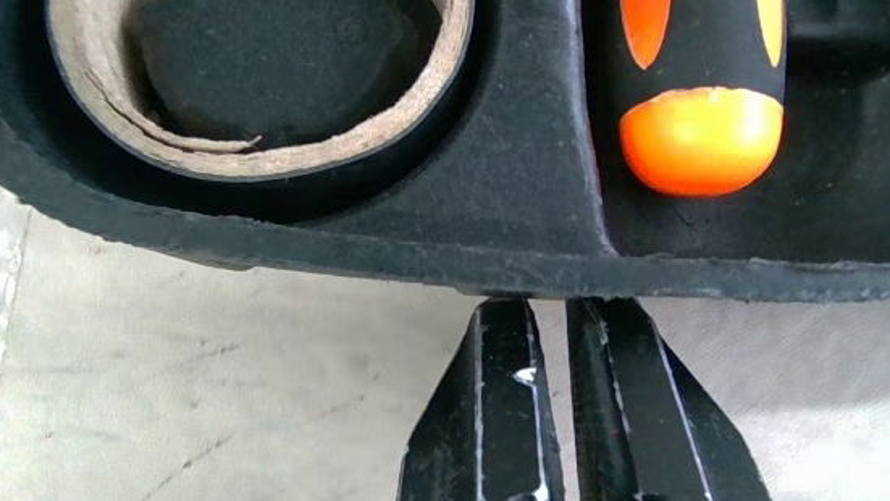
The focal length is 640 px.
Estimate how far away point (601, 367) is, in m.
0.07
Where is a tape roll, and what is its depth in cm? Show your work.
Location: (91, 86)
Edge pixels: (47, 12), (474, 12)
Size in the image = 474 - 47 = 427 px
Actual size ≈ 6.1 cm
Distance from the camera = focal length * actual size / size in the image = 640 * 6.1 / 427 = 9.1 cm
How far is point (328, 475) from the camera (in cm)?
10.6
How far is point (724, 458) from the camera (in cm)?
6.3
